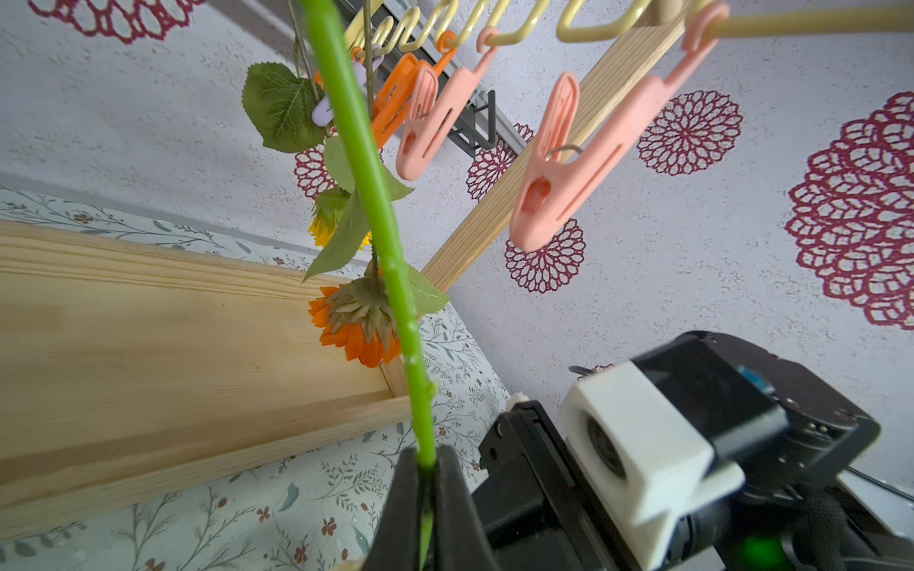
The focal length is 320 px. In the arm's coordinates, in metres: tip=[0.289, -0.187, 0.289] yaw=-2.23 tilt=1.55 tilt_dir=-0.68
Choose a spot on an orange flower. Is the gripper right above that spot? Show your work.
Orange flower: at (353, 312)
Going straight down, the gripper lands: below the image
Gap right in the image ≈ -0.020 m
Gap up in the image ≈ 0.140 m
Image right, in the arm's axes = (cos(yaw), sin(yaw)) = (cos(-2.23), sin(-2.23)) = (-0.612, -0.790)
Image up, in the arm's axes = (-sin(yaw), cos(yaw)) = (0.790, -0.612)
Move = gap right * image right + gap up * image up = -0.020 * (-0.612, -0.790) + 0.140 * (0.790, -0.612) = (0.123, -0.070) m
New position = tip + move = (0.289, -0.187) + (0.123, -0.070) = (0.412, -0.257) m
Distance to move = sqrt(0.123^2 + (-0.070)^2) = 0.142 m
Lined up (within 0.02 m)? 0.142 >= 0.02, so no
